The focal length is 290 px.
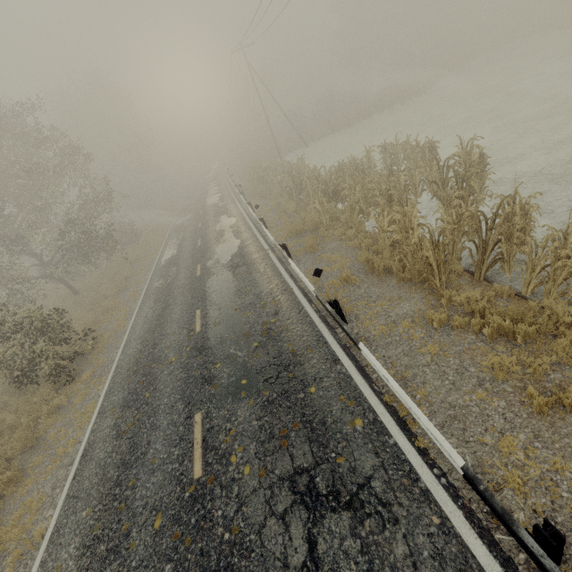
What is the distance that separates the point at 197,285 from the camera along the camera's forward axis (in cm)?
1331

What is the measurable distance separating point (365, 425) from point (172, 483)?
155 inches

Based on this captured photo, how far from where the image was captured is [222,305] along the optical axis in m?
10.7

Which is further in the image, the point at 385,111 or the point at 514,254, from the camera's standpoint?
the point at 385,111

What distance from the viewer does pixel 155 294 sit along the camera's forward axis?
49.1 feet

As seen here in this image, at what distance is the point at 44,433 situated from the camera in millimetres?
9328

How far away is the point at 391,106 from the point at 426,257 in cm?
3322

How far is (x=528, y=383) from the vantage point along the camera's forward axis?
15.3ft

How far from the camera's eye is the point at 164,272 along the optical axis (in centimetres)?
1741

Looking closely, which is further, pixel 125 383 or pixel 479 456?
pixel 125 383

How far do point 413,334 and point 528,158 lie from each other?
10.6 meters

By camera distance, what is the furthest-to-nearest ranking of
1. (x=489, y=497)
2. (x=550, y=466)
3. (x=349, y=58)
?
(x=349, y=58) > (x=550, y=466) > (x=489, y=497)

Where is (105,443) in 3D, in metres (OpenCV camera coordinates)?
(-4.70, 4.10, 7.43)

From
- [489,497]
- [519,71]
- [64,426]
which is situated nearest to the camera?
[489,497]

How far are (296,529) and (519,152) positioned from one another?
15744 millimetres

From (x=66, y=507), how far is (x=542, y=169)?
17345 millimetres

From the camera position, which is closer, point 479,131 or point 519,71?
point 479,131

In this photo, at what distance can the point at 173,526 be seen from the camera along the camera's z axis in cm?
492

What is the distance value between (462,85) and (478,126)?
53.2 ft

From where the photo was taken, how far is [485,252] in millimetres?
6719

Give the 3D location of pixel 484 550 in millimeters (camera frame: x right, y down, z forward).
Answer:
(2321, 3093, 3338)
